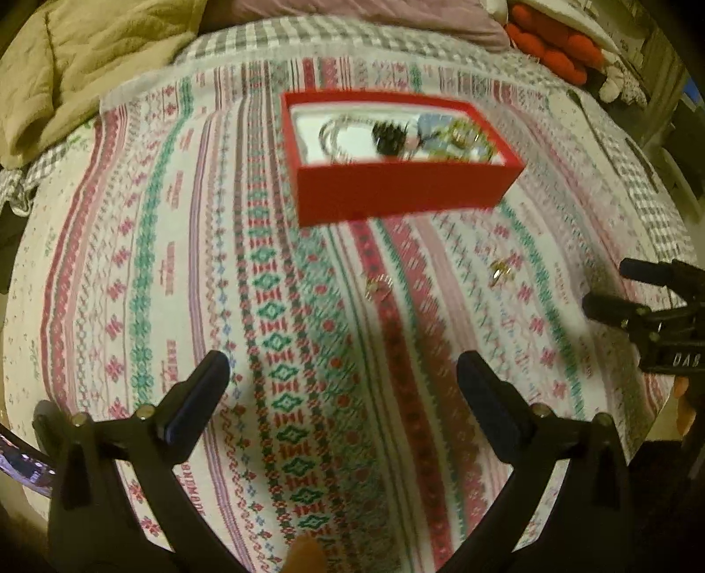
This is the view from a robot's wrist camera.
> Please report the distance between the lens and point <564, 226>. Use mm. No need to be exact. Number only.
211
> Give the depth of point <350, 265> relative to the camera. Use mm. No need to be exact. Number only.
173
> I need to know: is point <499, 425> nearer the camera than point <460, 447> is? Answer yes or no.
yes
